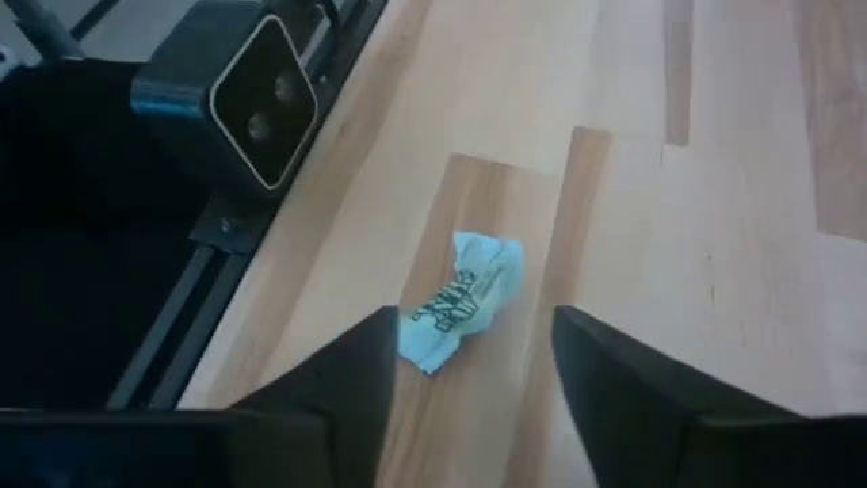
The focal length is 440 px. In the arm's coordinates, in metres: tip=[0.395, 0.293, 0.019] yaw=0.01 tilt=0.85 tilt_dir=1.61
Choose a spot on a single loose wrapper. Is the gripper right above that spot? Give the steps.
Single loose wrapper: pixel (461, 304)
Where the gripper would land: (473, 353)
Gap right in the picture ≈ -0.004 m
Gap up in the picture ≈ 0.012 m
Picture right, in the arm's axes = (cos(yaw), sin(yaw)) = (cos(0.01), sin(0.01)) = (1.000, 0.010)
Picture up, in the arm's axes = (-sin(yaw), cos(yaw)) = (-0.010, 1.000)
Move = gap right × picture right + gap up × picture up = -0.004 × (1.000, 0.010) + 0.012 × (-0.010, 1.000) = (-0.004, 0.012) m
Target = tip + move = (0.395, 0.293) + (-0.004, 0.012) = (0.391, 0.305) m
Length of the move = √((-0.004)² + 0.012²) = 0.013 m
Lined up (within 0.02 m)? 0.013 < 0.02, so yes
